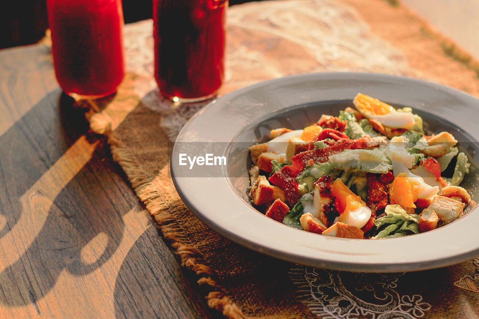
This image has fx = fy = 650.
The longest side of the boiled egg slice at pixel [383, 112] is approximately 2.3 inches.
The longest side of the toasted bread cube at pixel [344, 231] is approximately 1.1 inches.
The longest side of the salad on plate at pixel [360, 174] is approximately 6.6 inches.
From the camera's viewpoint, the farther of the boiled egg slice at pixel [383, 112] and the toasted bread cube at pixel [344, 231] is the boiled egg slice.
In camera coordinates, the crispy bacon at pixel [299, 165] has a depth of 19.8 inches.
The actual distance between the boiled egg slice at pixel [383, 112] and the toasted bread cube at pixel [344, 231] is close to 6.6 inches.
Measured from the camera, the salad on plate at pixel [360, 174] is 19.7 inches away.
